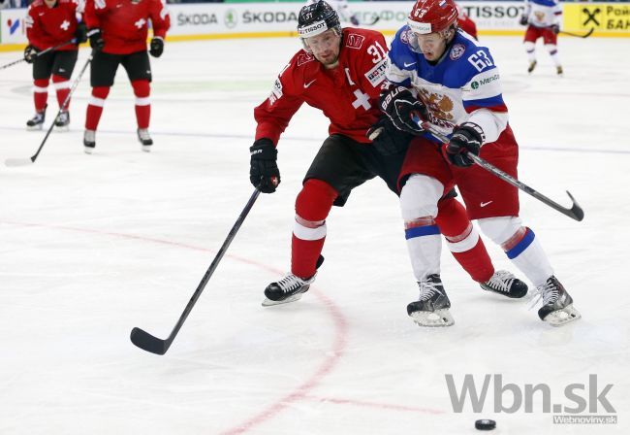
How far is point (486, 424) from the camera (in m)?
4.32
